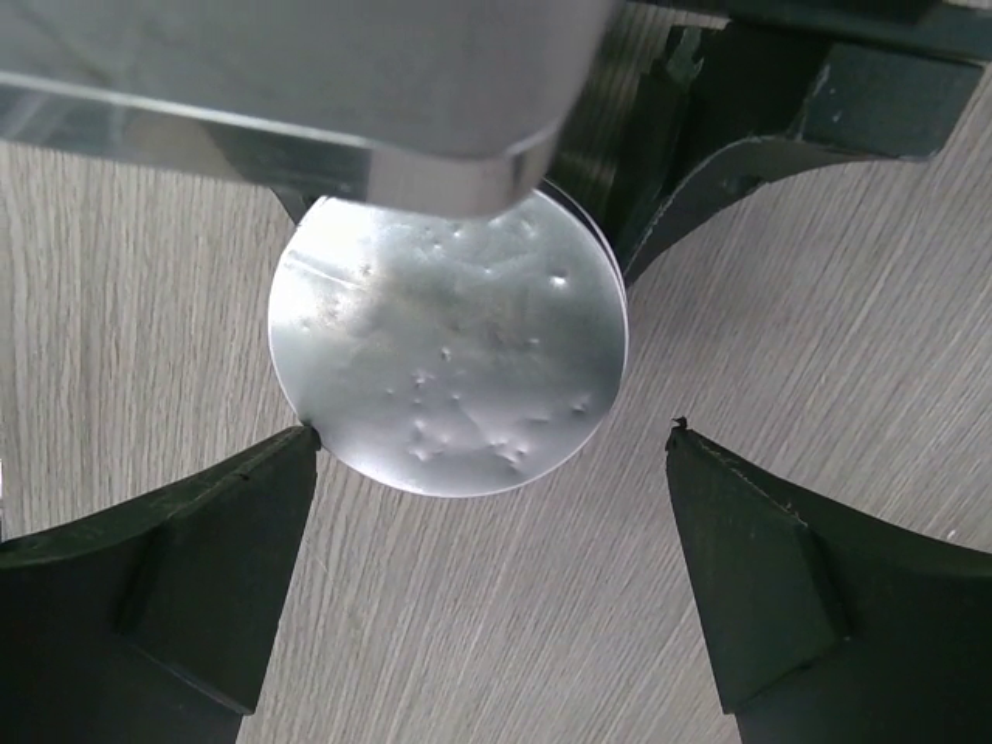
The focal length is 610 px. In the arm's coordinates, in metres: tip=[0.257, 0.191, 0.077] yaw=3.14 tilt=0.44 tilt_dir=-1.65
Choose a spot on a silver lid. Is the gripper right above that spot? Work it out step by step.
Silver lid: at (450, 352)
Spot straight below the gripper: (486, 444)
Offset right in the image ≈ -0.008 m
Offset up in the image ≈ 0.026 m
Image right, in the arm's axes = (cos(yaw), sin(yaw)) = (cos(3.14), sin(3.14)) = (-1.000, 0.002)
Image up, in the arm's axes = (-sin(yaw), cos(yaw)) = (-0.002, -1.000)
Move = offset right · image right + offset up · image up = -0.008 · (-1.000, 0.002) + 0.026 · (-0.002, -1.000) = (0.008, -0.026) m
New position = tip + move = (0.257, 0.191) + (0.008, -0.026) = (0.265, 0.165) m
Length of the move = √(0.008² + (-0.026)²) = 0.027 m
Lined up (within 0.02 m)? 0.027 ≥ 0.02, so no
